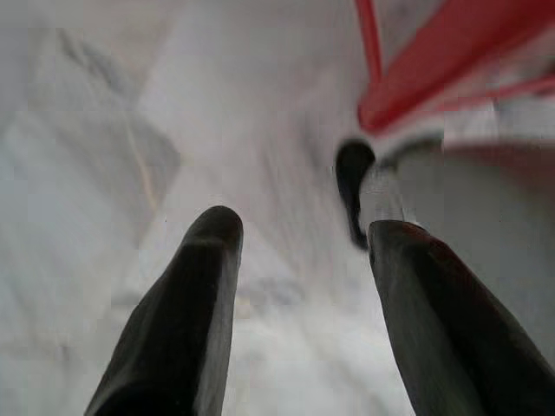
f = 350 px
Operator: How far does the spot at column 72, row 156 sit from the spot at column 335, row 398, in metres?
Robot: 0.689 metres
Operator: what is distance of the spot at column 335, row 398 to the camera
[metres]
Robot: 0.686 metres
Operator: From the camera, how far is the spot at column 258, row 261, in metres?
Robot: 0.662 metres
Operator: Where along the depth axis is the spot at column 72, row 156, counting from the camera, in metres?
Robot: 0.667 metres
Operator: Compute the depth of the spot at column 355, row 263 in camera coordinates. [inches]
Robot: 25.4 inches
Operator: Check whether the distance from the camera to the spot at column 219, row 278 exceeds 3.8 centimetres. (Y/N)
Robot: Y
